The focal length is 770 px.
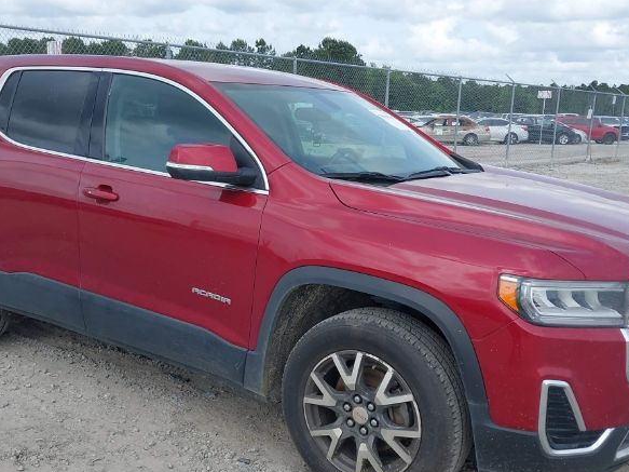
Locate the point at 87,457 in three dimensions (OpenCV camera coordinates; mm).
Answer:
(-1085, 1059, 3600)

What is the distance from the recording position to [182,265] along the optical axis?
3647 millimetres

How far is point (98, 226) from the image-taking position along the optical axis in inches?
156

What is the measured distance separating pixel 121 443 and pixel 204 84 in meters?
1.83

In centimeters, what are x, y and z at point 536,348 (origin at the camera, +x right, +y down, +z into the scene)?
(80, 40, 276)

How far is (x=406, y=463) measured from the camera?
3082 mm

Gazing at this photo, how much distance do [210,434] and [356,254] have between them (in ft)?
4.63

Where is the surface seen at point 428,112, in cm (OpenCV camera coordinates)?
(271, -291, 1839)

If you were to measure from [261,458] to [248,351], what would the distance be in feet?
1.89

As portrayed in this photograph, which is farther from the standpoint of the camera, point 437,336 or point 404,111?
point 404,111

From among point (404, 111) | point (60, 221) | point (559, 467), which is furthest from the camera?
point (404, 111)

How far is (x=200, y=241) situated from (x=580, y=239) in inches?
65.7

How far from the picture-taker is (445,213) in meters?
3.12

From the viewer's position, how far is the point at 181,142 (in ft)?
12.4

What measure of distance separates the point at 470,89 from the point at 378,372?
658 inches

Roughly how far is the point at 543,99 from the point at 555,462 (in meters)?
20.3

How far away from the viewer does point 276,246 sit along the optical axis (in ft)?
10.9

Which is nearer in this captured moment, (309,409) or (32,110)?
(309,409)

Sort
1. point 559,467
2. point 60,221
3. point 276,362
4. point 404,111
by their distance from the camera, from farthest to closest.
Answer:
point 404,111
point 60,221
point 276,362
point 559,467

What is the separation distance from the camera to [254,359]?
3.46 metres

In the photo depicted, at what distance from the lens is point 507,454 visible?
2.89 meters

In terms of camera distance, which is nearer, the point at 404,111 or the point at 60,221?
the point at 60,221

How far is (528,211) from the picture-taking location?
3.27m
